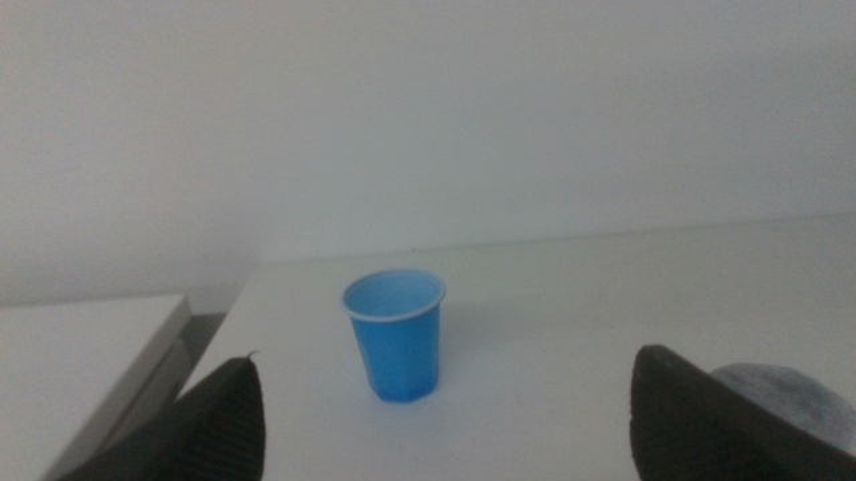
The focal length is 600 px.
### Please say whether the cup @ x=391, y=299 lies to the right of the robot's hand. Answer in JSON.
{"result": false}

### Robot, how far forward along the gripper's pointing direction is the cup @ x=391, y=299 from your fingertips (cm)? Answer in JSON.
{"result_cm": 28.4}

